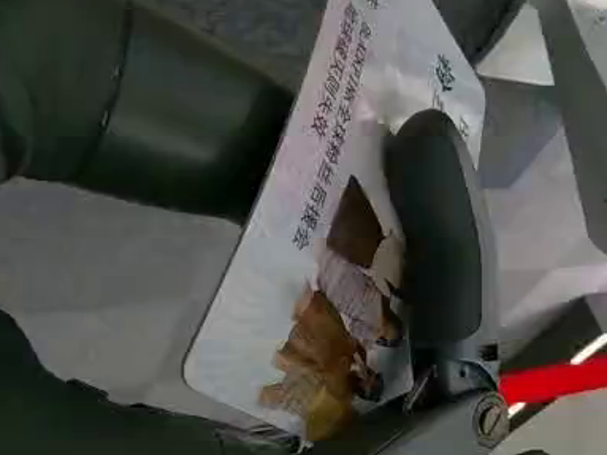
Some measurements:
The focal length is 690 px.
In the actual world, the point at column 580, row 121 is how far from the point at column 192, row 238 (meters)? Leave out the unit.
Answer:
1.02
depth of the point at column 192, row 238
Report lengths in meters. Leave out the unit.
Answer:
1.86
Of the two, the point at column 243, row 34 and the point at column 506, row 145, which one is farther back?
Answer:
point at column 506, row 145
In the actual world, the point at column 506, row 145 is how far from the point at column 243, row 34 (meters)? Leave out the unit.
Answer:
0.89
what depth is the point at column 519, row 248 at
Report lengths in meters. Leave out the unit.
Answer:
2.51
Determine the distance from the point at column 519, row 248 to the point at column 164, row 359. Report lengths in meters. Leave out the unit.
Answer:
1.32
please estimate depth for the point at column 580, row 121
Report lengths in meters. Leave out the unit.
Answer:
1.34
